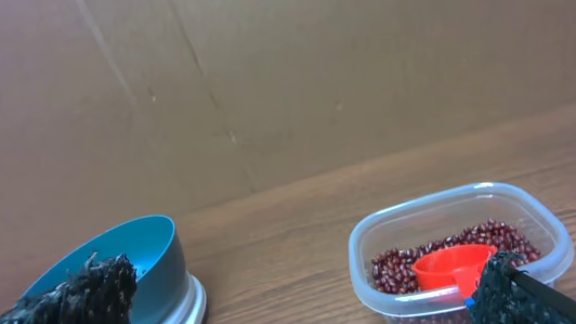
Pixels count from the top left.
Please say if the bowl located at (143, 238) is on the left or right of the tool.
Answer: Left.
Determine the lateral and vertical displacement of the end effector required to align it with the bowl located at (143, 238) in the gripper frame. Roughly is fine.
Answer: 21 cm left, then 21 cm down.
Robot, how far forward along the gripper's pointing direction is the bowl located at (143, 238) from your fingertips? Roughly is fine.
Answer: 28 cm.
